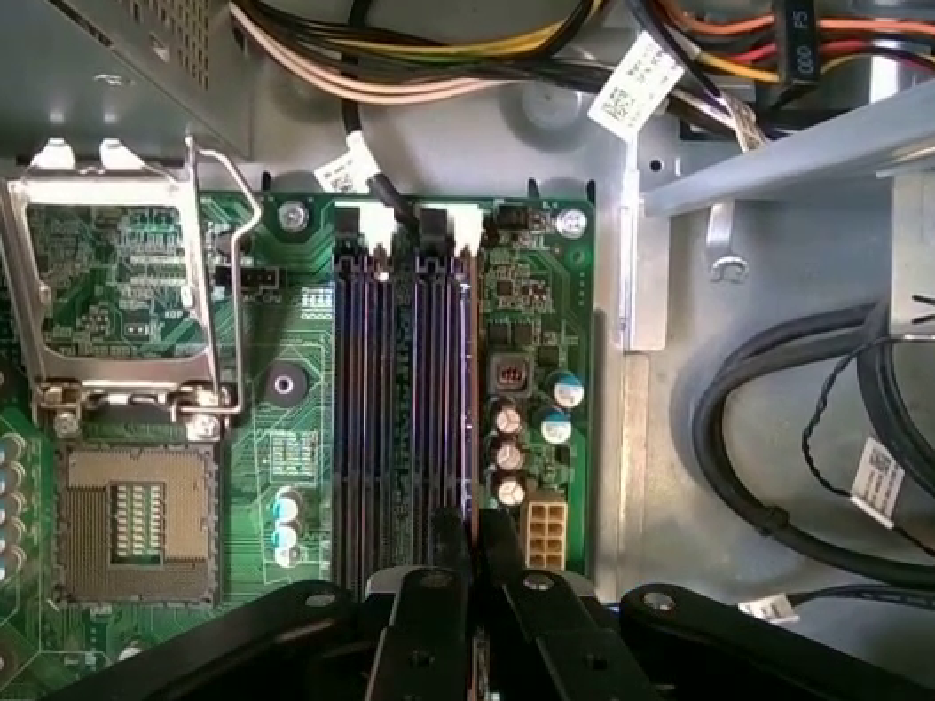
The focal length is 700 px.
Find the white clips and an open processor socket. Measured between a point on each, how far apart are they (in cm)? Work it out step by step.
White clips: pixel (462, 228), depth ≈ 16.6 cm
Open processor socket: pixel (130, 527), depth ≈ 18.2 cm
Offset across the image ≈ 11.5 cm
Depth offset = 18.2 - 16.6 = 1.6 cm
Distance = sqrt(offset across the image^2 + depth offset^2) = sqrt(11.5^2 + 1.6^2) = 11.6 cm
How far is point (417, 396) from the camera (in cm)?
17.7
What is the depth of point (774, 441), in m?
0.202
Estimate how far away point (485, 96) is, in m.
0.192
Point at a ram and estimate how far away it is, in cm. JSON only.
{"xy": [471, 467], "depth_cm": 17.1}
